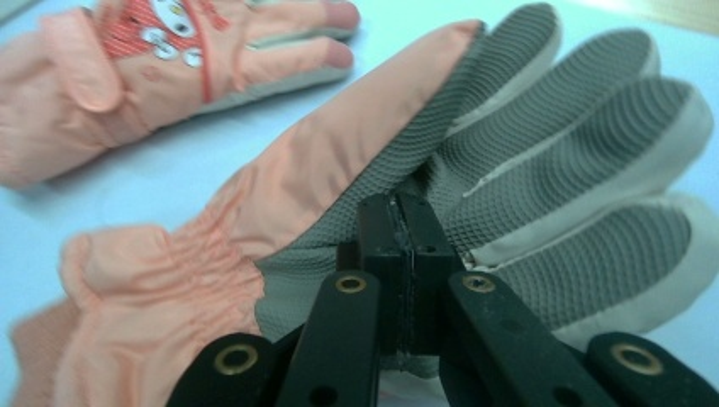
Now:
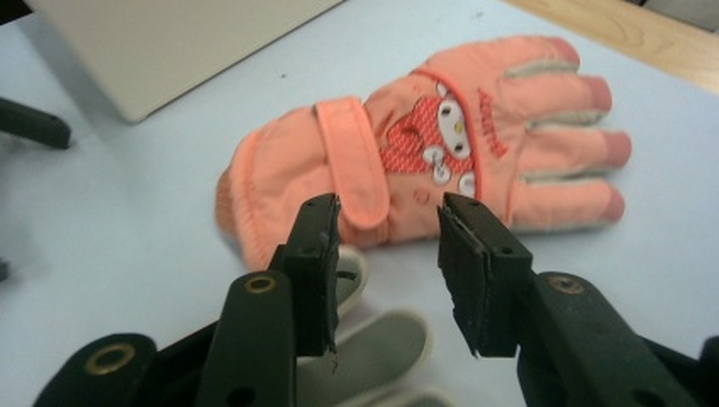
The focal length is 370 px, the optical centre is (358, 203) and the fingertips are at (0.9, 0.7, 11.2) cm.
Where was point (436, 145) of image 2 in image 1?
[155, 27]
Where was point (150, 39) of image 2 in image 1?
out of view
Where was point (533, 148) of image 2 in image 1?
[258, 20]
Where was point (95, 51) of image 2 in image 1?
out of view
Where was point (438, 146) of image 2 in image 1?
[157, 28]
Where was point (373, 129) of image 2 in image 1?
[94, 24]
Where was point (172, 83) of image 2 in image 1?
out of view
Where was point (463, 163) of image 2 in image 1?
[187, 40]
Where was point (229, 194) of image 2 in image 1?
out of view
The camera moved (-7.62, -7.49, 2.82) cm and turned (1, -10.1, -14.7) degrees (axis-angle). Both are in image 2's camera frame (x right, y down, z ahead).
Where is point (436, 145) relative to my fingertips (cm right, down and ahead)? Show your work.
Same point in image 1: (155, 27)
Lens distortion: small
Corrected for the turn = (155, 27) rotated by (-1, 10.1, 14.7) degrees = (279, 11)
Parallax in x = 279 − 436 = -157 px
Pixels from centre = 279 − 358 = -79 px
Depth = (focal length × move right − pixels from centre × move ahead) ÷ parallax = (370 × (-7.62) − (-79) × 2.82) ÷ (-157) = (-2819.4 − (-222.78)) ÷ (-157) = -2596.62 ÷ (-157) = 16.5 cm
Right of the camera = (x − centre x) × depth ÷ focal length = (436 − 358) × 16.5 ÷ 370 = 3.5 cm
Down from the camera = (y − centre y) × depth ÷ focal length = (145 − 203) × 16.5 ÷ 370 = -2.6 cm
From the fingertips = (right, down, depth) − fingertips = (3.5, -2.6, 16.5) − (0.9, 0.7, 11.2) = (2.6, -3.3, 5.3) cm
Between the fingers? no
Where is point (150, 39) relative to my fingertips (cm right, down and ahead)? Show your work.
Same point in image 1: out of view, so can't triangulate
Estimated depth ≈ 23.5 cm
Right of the camera ≈ -13.4 cm
Down from the camera ≈ -10.5 cm
From the fingertips = (right, down, depth) − fingertips = (-13.4, -10.5, 23.5) − (0.9, 0.7, 11.2) = (-14.3, -11.2, 12.3) cm
Between the fingers? no
